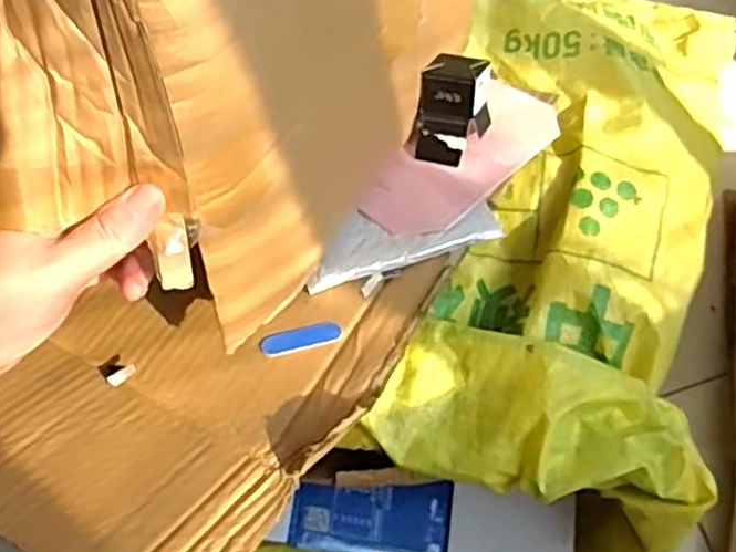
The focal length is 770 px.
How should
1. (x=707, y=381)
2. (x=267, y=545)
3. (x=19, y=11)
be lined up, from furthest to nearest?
(x=707, y=381), (x=267, y=545), (x=19, y=11)

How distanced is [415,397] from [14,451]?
0.766 ft

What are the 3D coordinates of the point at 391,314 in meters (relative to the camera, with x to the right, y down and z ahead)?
(0.013, 0.022, 0.467)

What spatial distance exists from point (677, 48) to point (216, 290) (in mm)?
516

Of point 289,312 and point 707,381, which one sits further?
point 707,381

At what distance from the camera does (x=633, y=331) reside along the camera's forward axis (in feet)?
1.702

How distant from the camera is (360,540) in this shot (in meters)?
0.589

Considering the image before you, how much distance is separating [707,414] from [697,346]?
6.5 centimetres

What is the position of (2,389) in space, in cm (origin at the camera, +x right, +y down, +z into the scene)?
(-21.2, 6.5, 43.4)

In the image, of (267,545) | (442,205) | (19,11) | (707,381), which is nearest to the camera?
(19,11)

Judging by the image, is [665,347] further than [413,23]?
Yes

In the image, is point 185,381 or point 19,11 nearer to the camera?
point 19,11

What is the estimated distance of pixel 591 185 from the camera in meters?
0.541

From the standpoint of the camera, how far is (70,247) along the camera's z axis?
304 mm

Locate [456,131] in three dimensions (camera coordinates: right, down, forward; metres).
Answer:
(0.058, -0.098, 0.515)

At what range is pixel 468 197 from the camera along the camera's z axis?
509 millimetres

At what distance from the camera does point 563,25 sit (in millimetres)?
615

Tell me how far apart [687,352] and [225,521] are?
1.666 feet

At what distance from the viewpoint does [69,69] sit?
0.287 m

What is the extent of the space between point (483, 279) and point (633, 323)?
0.101 metres

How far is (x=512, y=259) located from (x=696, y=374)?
269 mm

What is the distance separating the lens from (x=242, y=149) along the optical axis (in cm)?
33.4

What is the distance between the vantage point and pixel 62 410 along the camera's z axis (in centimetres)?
42.7
